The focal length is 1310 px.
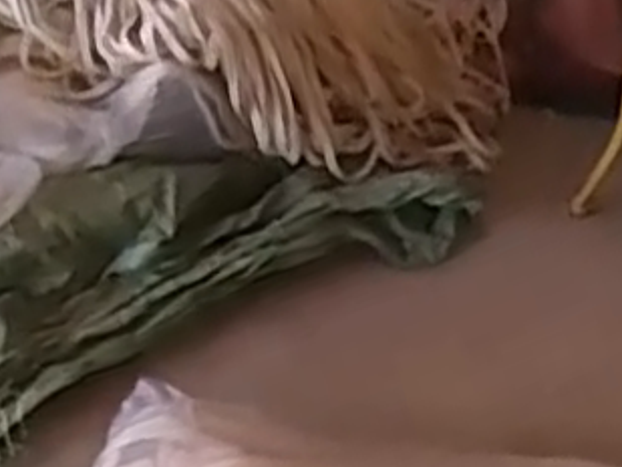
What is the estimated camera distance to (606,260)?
1250mm

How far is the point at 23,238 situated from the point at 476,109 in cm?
50.6

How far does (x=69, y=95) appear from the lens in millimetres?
1166

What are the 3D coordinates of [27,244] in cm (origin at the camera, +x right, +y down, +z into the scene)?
(-24.1, 0.9, 110.3)

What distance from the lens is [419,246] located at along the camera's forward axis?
1249 millimetres

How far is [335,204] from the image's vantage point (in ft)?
3.963

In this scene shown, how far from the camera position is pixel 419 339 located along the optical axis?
1.190 meters

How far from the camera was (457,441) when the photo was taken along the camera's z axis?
1140mm

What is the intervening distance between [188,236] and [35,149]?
0.509ft

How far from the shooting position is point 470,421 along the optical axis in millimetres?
1148

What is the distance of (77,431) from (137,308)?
0.121m

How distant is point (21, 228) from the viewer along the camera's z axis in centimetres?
110.2

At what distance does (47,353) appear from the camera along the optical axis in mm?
1097

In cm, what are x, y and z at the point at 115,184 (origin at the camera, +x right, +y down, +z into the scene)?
(-17.0, -4.2, 113.9)

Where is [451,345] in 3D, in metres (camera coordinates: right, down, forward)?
(0.126, 0.101, 1.183)

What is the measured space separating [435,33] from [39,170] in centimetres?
49.3

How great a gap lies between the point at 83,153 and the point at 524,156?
477 mm
